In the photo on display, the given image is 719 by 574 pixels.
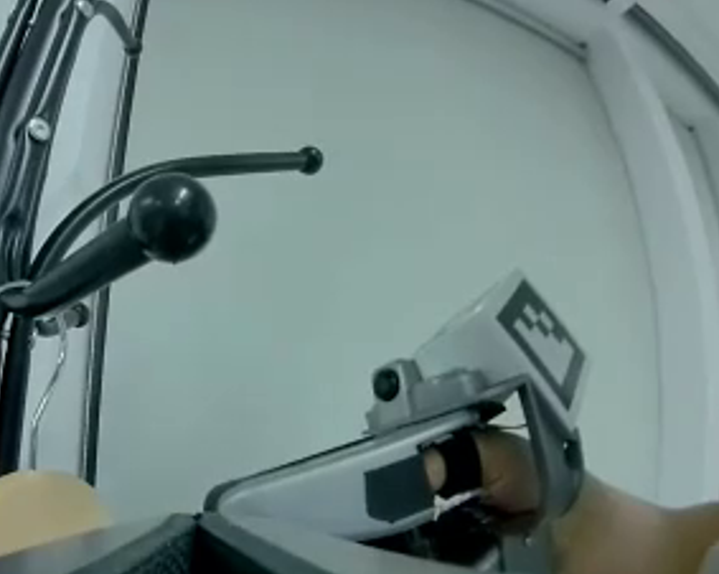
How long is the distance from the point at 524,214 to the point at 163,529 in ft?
3.60

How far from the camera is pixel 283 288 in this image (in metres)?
0.68

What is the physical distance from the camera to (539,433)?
15.0 centimetres

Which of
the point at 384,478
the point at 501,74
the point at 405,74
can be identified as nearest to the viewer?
the point at 384,478

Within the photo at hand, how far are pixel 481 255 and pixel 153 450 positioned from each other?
794 millimetres

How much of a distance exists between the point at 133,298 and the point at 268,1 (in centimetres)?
81.2

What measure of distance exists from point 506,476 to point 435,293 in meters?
0.69

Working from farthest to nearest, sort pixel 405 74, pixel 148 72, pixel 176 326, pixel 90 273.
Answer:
pixel 405 74 → pixel 148 72 → pixel 176 326 → pixel 90 273

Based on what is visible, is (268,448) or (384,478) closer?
(384,478)

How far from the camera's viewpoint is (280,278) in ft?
2.24

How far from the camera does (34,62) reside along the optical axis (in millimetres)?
133

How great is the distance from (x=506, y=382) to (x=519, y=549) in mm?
69

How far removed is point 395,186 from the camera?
0.86m

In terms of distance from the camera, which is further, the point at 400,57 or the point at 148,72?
the point at 400,57

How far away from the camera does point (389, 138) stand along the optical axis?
0.89 metres

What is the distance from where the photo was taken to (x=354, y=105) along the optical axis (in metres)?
0.87

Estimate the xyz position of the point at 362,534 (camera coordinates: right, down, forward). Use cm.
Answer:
(0.6, 7.3, 10.5)

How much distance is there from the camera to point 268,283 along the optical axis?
2.197 feet

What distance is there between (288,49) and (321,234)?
0.46 meters

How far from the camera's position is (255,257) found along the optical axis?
669 mm

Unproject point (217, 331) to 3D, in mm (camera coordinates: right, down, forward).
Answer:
(-231, 72, 606)

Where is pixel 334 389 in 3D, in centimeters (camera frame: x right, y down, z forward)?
(-3.9, 18.2, 68.6)

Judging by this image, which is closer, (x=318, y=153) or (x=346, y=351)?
(x=318, y=153)
